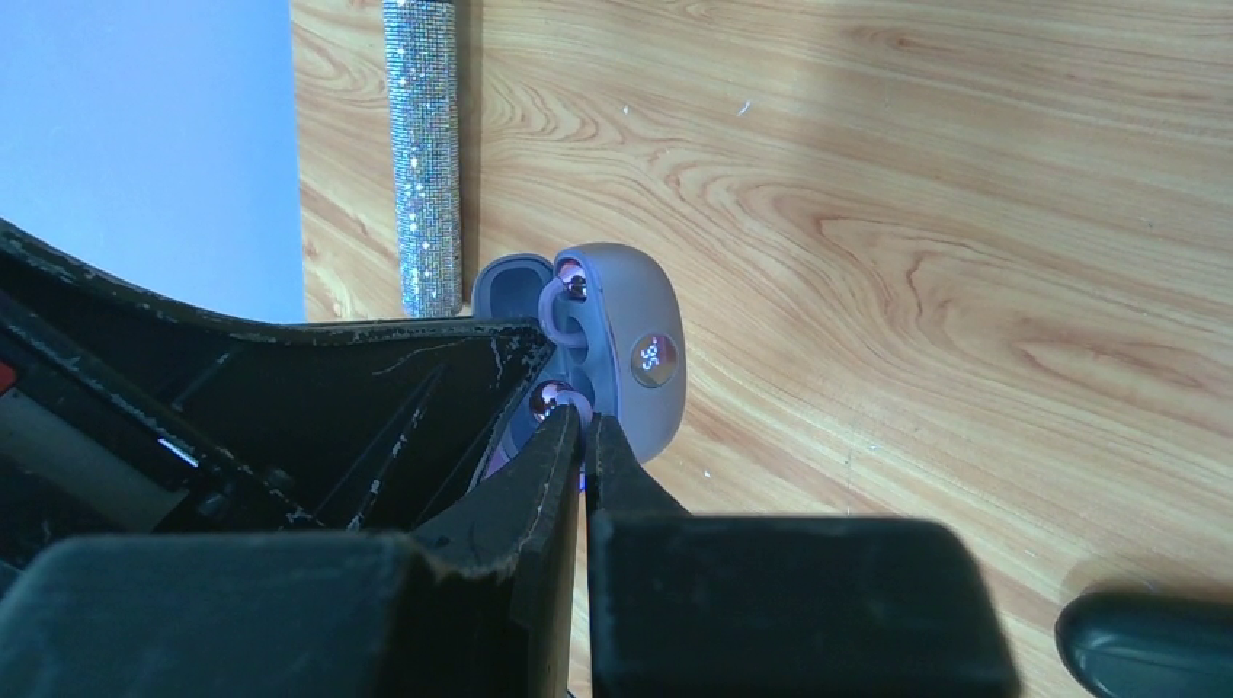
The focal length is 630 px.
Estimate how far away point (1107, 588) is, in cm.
21.2
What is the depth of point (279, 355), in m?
0.119
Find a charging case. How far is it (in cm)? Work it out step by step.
Location: (627, 370)
Endpoints: (559, 379), (649, 257)
Apparent span = √((649 - 559)² + (379 - 257)²) = 152 px
Physical span ≈ 4.1 cm
Depth = focal length · physical span / apparent span = 630 · 4.1 / 152 = 17.0 cm
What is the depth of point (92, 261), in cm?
51.7
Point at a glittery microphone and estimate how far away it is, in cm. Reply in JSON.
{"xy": [422, 61], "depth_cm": 34.1}
